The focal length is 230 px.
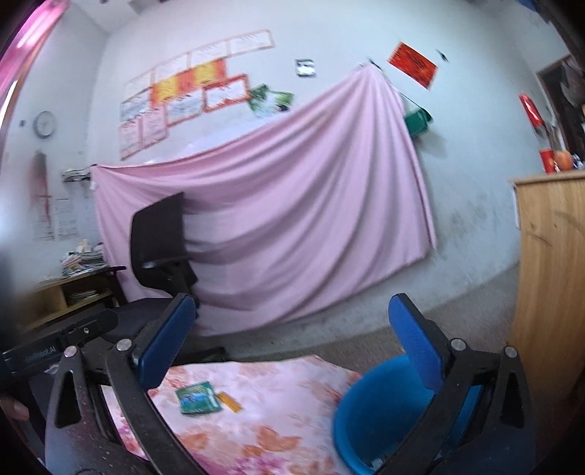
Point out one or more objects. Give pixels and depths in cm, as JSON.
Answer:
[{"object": "round blue plastic basin", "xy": [380, 406], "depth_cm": 28.7}]

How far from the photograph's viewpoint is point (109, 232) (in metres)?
1.018

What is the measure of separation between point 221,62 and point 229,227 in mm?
1073

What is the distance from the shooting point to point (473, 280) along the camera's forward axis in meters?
1.107

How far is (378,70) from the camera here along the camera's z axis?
3.356 feet

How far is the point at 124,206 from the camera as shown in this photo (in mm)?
1064

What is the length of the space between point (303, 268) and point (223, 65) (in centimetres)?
132.2

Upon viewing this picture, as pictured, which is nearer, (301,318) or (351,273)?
(351,273)

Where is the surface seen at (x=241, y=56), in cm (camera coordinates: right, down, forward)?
(-29.9, -112.0, 107.9)

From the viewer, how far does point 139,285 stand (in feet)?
3.448

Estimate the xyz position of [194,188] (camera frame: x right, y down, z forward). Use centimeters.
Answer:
(-47.5, -22.2, 105.4)

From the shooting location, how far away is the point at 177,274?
0.760m

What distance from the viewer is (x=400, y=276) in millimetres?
1128

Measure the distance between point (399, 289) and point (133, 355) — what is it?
1.303 m

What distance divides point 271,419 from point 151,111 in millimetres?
1621

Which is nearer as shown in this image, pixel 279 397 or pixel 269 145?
pixel 279 397

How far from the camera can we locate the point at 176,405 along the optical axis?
253mm
